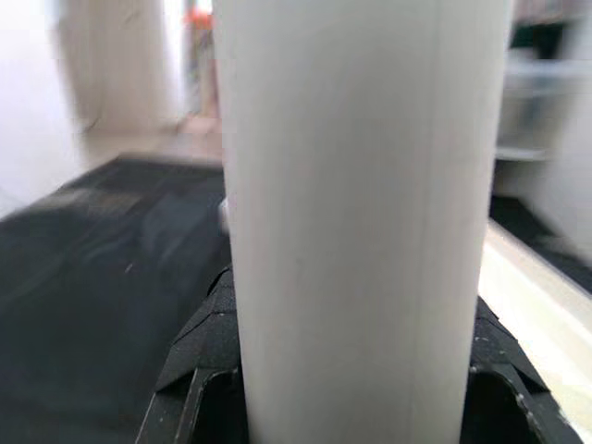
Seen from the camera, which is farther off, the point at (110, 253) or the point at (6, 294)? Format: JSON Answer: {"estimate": "point at (110, 253)"}
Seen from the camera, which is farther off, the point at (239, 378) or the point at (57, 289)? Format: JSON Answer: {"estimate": "point at (57, 289)"}
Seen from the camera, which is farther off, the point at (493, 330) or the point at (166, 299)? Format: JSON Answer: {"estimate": "point at (166, 299)"}
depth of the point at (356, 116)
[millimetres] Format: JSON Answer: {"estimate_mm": 47}
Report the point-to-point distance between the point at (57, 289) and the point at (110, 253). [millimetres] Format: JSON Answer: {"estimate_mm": 75}
